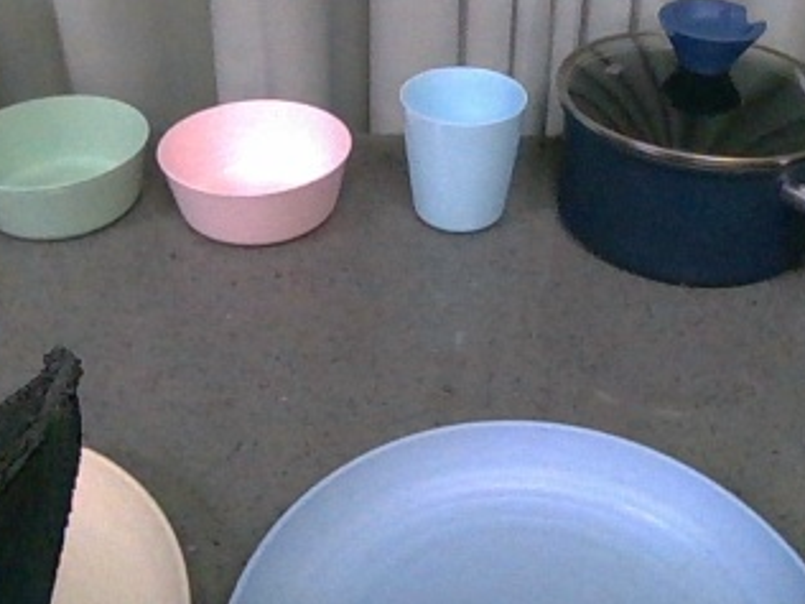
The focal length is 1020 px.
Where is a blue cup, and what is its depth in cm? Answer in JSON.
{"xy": [480, 128], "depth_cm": 57.7}
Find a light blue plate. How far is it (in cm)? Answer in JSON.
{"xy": [492, 595], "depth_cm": 39.1}
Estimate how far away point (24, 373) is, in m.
0.509
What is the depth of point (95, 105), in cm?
67.8
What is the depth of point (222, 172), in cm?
66.1
